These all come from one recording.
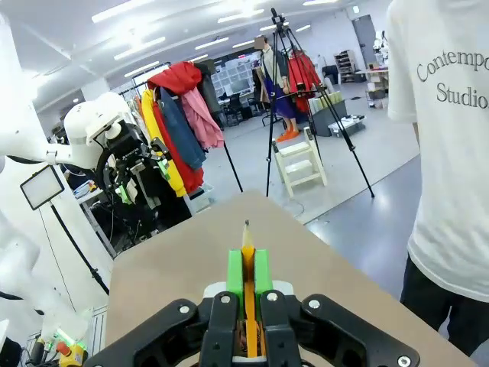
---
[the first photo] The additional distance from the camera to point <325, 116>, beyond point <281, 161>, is 1.35 m.
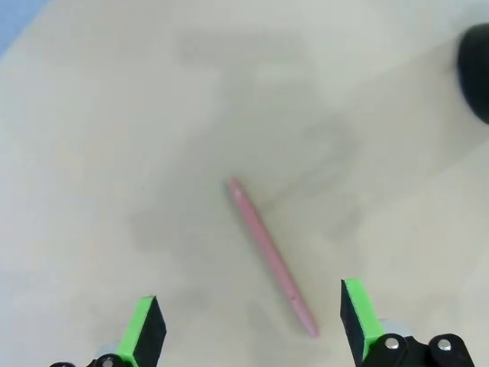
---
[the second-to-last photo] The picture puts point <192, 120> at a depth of 2.00 m.
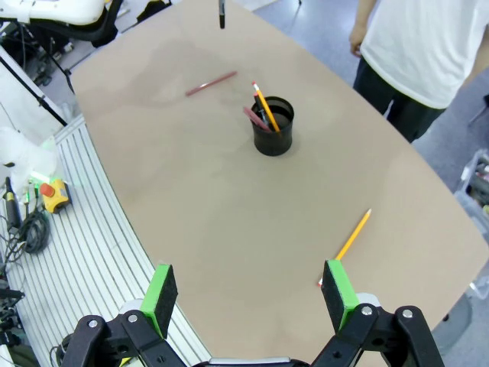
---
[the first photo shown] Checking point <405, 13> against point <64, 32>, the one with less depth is point <405, 13>.
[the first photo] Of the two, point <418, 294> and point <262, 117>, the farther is point <262, 117>.
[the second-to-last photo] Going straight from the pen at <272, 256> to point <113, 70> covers 0.17 m.
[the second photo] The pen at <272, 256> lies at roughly 0.23 m from the camera.
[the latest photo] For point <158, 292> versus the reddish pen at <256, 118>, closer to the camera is point <158, 292>.
